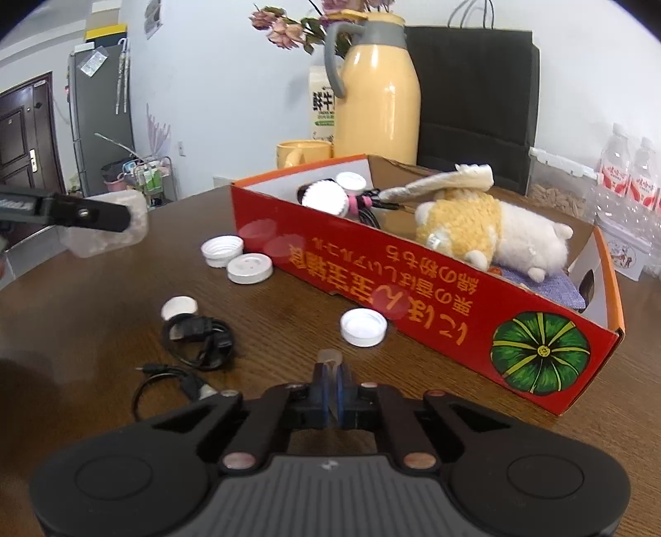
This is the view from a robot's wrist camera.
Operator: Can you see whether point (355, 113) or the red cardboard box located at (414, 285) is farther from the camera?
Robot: point (355, 113)
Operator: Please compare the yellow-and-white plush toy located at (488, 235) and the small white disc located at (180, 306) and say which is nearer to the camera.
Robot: the yellow-and-white plush toy
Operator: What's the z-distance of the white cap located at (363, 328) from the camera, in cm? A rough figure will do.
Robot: 20 centimeters
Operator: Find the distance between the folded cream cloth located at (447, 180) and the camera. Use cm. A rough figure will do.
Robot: 20 centimeters
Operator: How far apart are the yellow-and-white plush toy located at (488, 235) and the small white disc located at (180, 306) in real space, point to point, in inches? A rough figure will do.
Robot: 9 inches
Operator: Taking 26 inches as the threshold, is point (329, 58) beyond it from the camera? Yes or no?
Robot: no
